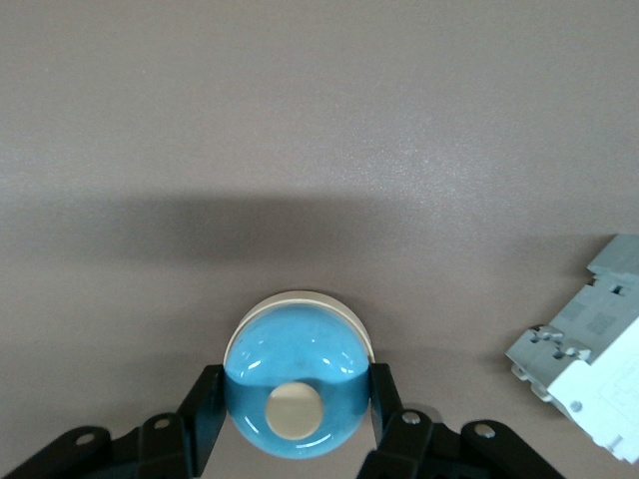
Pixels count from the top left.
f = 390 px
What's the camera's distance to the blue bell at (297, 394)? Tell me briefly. 12.8cm or so.
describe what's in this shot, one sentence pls A black two-finger gripper is around a shiny blue dome with a cream centre and rim on a plain greyish surface, with part of a pale grey blocky device at the right edge.
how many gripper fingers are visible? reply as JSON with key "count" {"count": 2}
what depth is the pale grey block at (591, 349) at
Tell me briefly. It's about 13.7cm away.
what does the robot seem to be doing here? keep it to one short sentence It seems to be grasping or lining up on a round, domed object.
